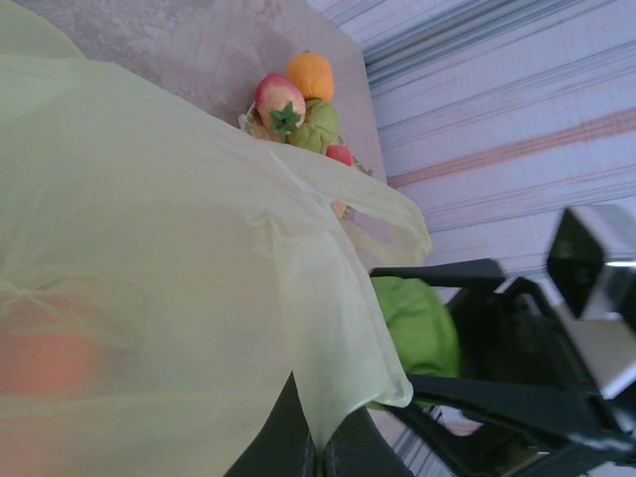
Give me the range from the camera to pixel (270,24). 509 mm
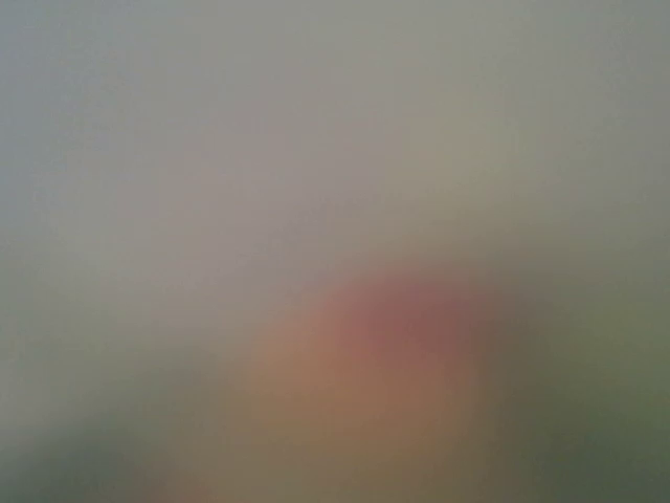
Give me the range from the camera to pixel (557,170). 149 mm
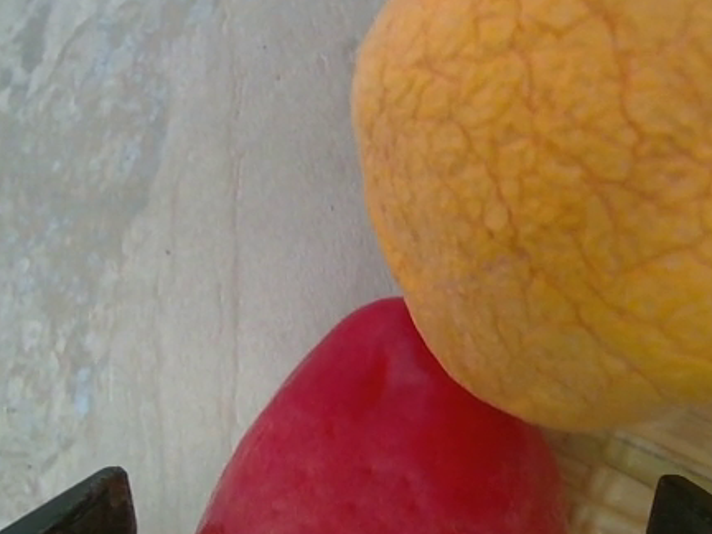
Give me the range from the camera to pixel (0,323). 219 mm
